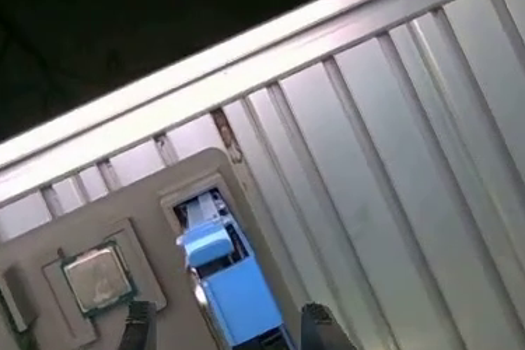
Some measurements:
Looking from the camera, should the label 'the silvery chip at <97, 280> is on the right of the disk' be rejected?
yes
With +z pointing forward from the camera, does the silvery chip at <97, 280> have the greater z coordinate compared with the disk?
yes
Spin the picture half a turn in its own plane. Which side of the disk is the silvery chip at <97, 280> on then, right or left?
right
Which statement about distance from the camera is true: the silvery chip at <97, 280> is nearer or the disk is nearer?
the disk is nearer
